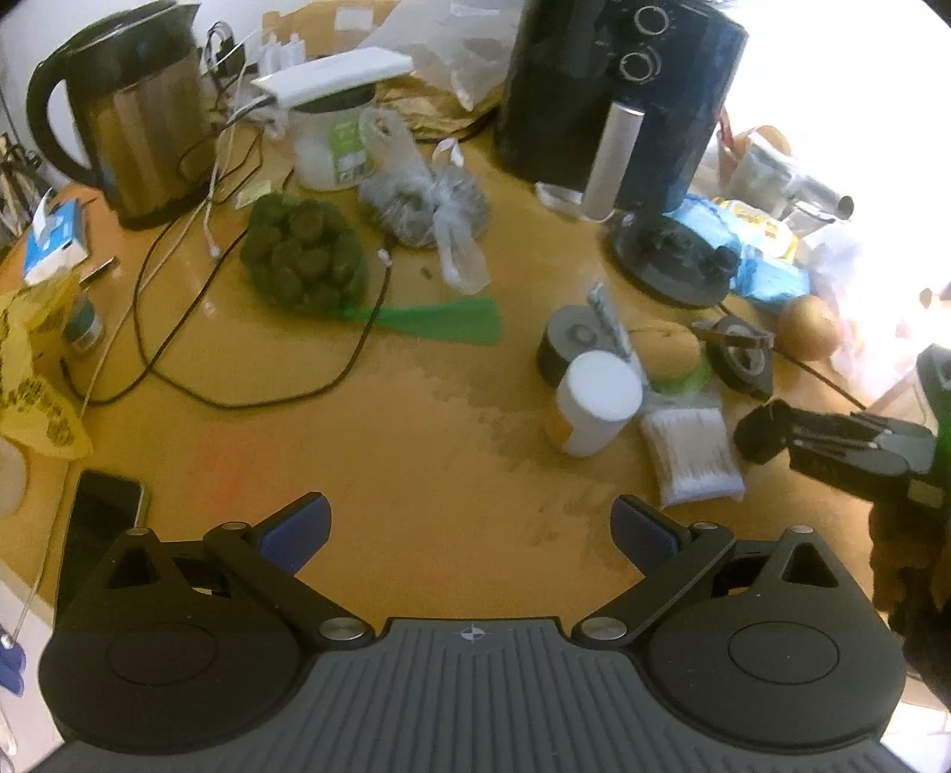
The distance from the camera to the phone is 0.22 m.
The distance from the camera to the white-lidded jar near (599, 395) is 0.25 m.
The distance from the camera to the steel kettle near (134, 154) is 0.29 m.
From the image, the width of the white-lidded jar near (599, 395) is estimated at 0.05 m.
Judging from the image, the white-lidded jar near (599, 395) is about 0.07 m long.
